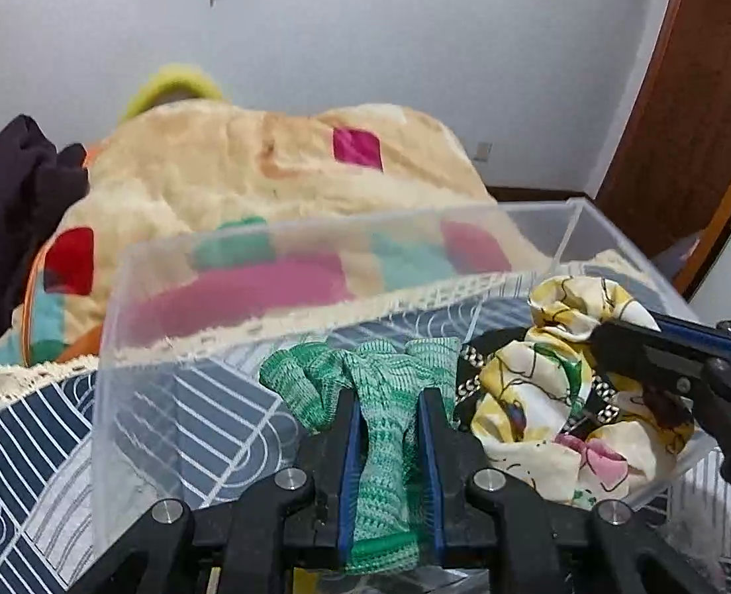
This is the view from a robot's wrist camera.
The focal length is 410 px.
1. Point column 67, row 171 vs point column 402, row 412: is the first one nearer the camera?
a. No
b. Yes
a.
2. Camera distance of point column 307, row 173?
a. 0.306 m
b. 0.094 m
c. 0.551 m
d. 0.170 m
c.
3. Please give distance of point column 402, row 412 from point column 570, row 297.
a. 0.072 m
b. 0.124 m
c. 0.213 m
a.
